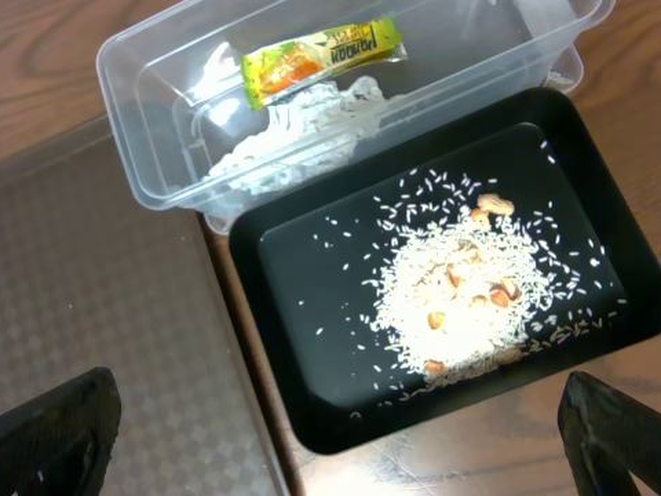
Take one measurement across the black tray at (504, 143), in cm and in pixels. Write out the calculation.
True size ≈ 27.6 cm
Edges: (263, 339), (623, 200)
Size in pixels = √((623 - 263)² + (339 - 200)²) = 386 px
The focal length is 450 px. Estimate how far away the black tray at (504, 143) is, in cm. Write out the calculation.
Depth = focal length · true size / size in pixels = 450 · 27.6 / 386 = 32.2 cm
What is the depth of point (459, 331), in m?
0.34
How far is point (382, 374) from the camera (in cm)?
34.6
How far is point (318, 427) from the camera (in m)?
0.34
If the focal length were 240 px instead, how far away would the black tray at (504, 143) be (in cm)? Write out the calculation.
Depth = focal length · true size / size in pixels = 240 · 27.6 / 386 = 17.2 cm
